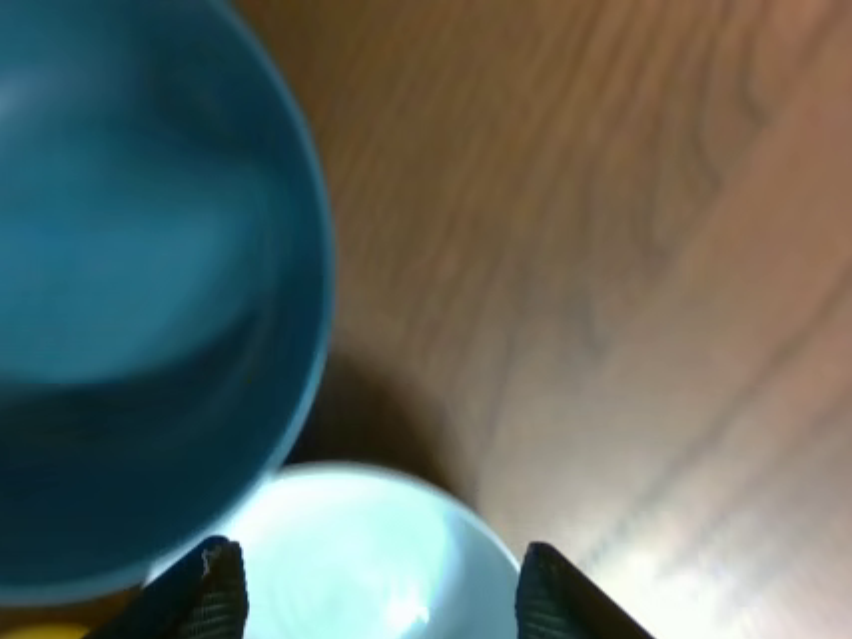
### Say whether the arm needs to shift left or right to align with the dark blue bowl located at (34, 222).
left

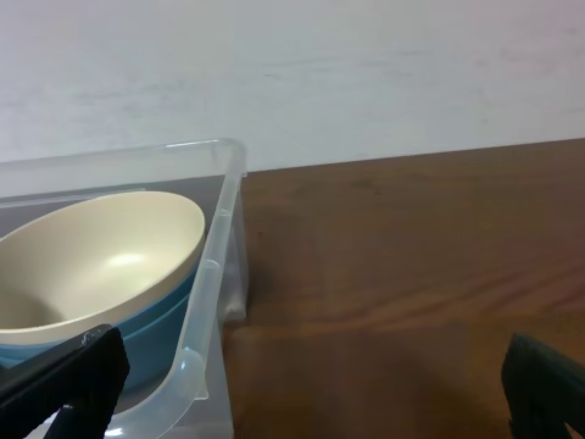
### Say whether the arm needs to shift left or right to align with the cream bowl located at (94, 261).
left

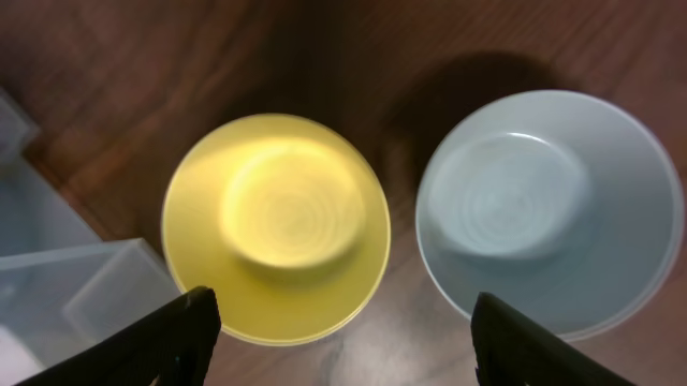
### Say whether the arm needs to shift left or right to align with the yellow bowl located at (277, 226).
left

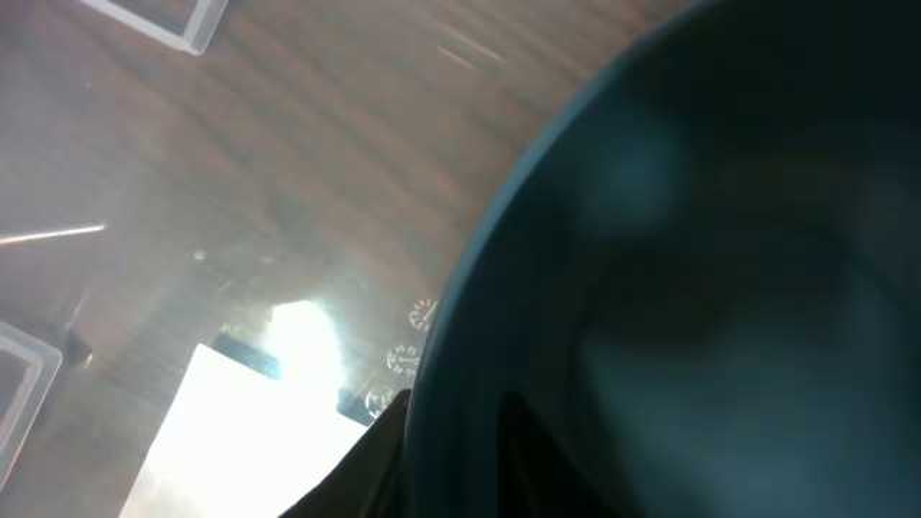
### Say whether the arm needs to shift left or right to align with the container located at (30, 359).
left

